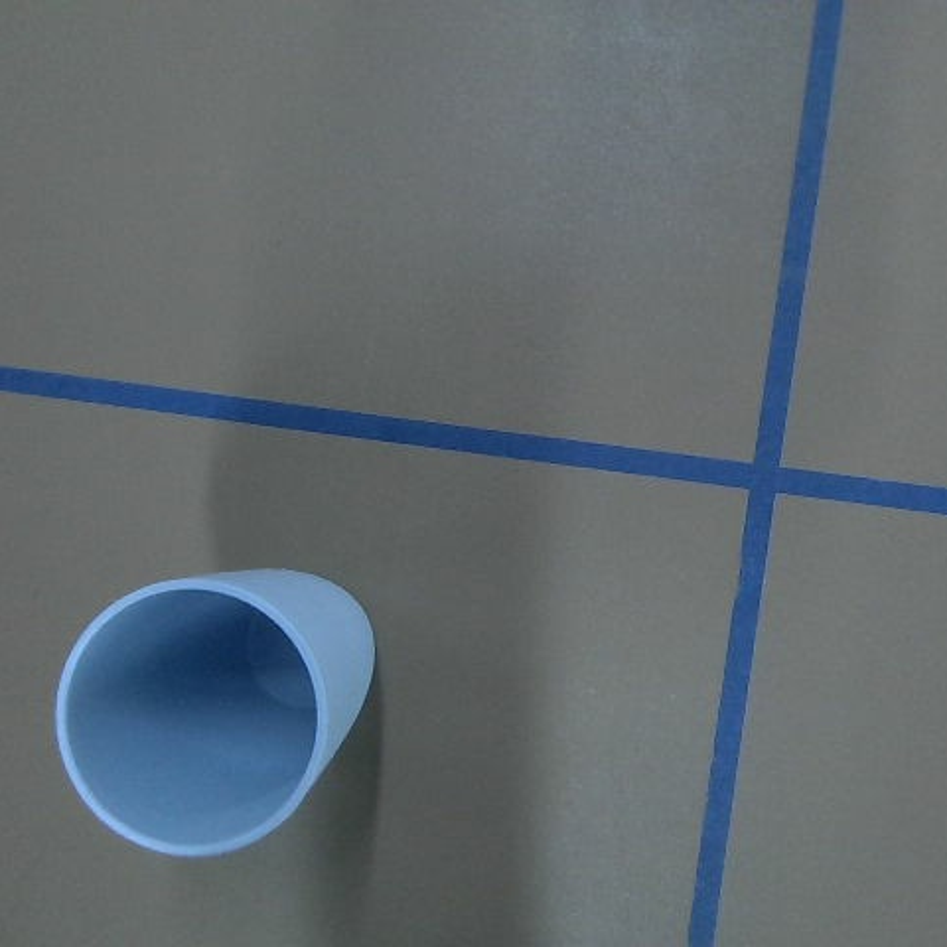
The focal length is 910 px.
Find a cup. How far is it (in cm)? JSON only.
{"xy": [212, 691], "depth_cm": 34.1}
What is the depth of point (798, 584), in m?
0.353
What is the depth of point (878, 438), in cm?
35.0
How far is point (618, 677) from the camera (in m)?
0.358
